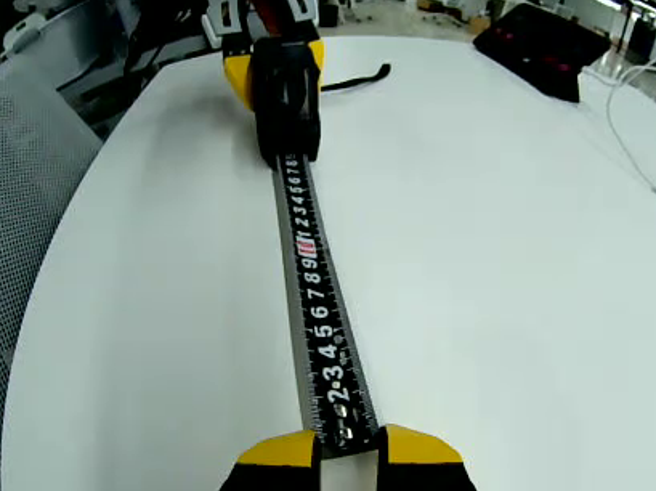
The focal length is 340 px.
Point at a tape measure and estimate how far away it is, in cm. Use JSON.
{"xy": [337, 406], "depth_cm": 12.1}
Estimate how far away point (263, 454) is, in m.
0.079
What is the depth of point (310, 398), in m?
0.123
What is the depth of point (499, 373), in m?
0.145
